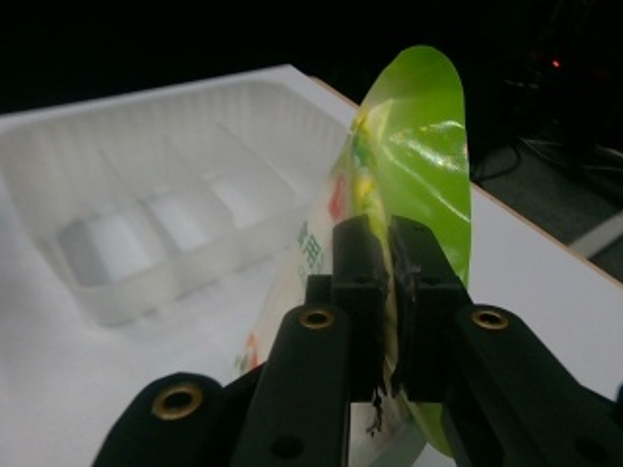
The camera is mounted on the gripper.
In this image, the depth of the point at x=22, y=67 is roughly 88.8 cm.
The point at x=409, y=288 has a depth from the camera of 7.8 cm.
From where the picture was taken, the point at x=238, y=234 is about 30.9 cm away.
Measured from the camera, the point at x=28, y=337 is 29.0 cm away.
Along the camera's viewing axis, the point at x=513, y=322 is 6.9 cm out.
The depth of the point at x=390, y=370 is 8.6 cm.
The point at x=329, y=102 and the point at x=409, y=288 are 53.7 cm apart.
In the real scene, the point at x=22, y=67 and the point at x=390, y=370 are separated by 106.8 cm, point to point.
